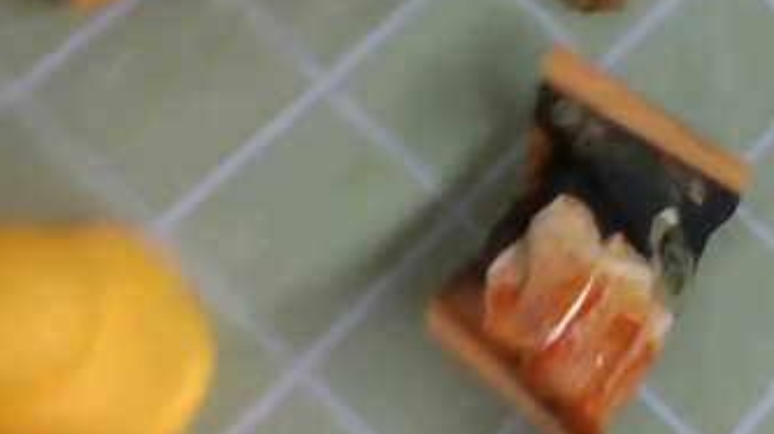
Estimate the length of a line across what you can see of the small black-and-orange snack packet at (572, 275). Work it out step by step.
Physical size: about 7.4 cm
Edge pixels: (511, 401), (655, 107)
Size in pixels = sqrt((655 - 511)^2 + (401 - 107)^2) = 327 px
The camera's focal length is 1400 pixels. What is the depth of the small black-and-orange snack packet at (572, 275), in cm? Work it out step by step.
Distance = focal length * physical size / size in pixels = 1400 * 7.4 / 327 = 31.7 cm
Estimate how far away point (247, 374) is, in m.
0.30
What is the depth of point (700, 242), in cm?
31.7
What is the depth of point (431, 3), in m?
0.34
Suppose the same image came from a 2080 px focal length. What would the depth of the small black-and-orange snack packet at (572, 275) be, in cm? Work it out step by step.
Distance = focal length * physical size / size in pixels = 2080 * 7.4 / 327 = 47.1 cm
